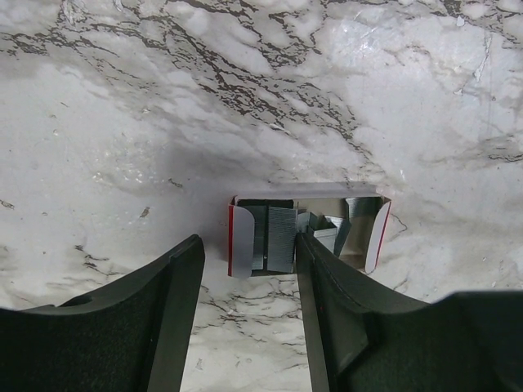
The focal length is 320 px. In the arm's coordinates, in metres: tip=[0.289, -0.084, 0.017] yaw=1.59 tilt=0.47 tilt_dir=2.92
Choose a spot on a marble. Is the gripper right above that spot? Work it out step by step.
Marble: pixel (148, 110)
Where the gripper would land: (249, 240)
Error right in the picture: about -0.037 m
Error up in the picture: about 0.059 m
Picture right, in the arm's axes = (cos(yaw), sin(yaw)) = (cos(1.59), sin(1.59)) = (-0.019, 1.000)
Picture up, in the arm's axes = (-sin(yaw), cos(yaw)) = (-1.000, -0.019)
Move = error right * picture right + error up * picture up = -0.037 * (-0.019, 1.000) + 0.059 * (-1.000, -0.019) = (-0.058, -0.038) m
New position = tip + move = (0.289, -0.084) + (-0.058, -0.038) = (0.231, -0.122) m
Length of the move = sqrt((-0.058)^2 + (-0.038)^2) = 0.069 m
Lined up (within 0.02 m)? 0.069 >= 0.02, so no
